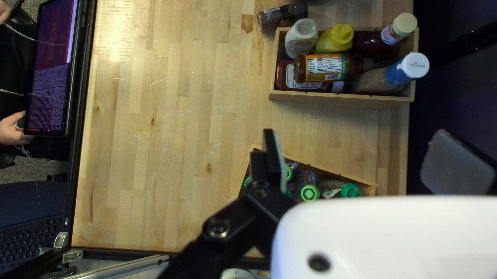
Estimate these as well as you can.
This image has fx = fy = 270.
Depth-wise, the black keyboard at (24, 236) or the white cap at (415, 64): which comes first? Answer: white cap
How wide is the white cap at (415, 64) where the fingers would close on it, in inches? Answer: 1.7
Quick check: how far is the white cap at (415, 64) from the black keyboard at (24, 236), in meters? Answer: 1.071
